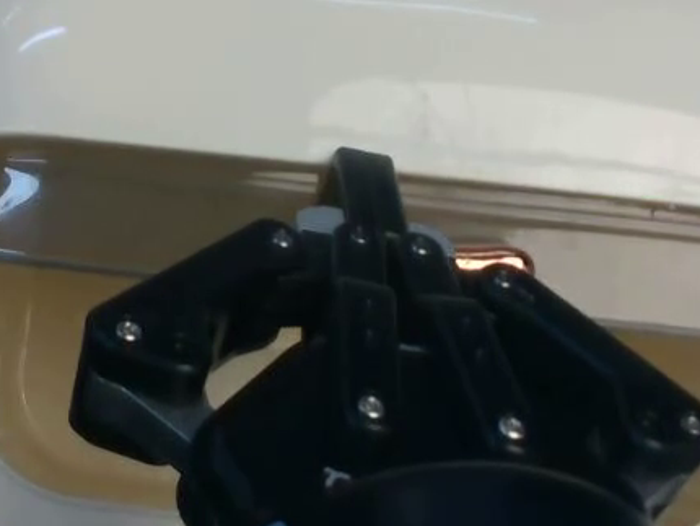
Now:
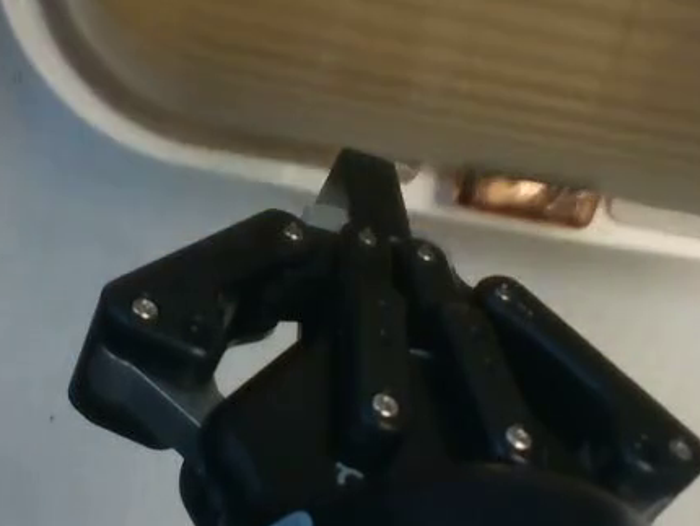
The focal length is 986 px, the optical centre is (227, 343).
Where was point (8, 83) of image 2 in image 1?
out of view
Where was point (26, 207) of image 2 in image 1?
out of view
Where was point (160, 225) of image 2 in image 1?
out of view
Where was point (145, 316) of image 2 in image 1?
moved
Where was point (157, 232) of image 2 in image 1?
out of view
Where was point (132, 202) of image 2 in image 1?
out of view
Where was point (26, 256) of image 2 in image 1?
out of view
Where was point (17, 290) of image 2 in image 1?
out of view
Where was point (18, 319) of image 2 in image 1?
out of view
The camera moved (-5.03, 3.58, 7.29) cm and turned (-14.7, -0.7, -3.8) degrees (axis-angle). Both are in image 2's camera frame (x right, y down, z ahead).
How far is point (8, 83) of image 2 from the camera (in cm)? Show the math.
Match in image 1: out of view, so can't triangulate
Depth ≈ 44.9 cm
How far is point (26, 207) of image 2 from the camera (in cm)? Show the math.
Match in image 1: out of view, so can't triangulate
Depth ≈ 46.1 cm
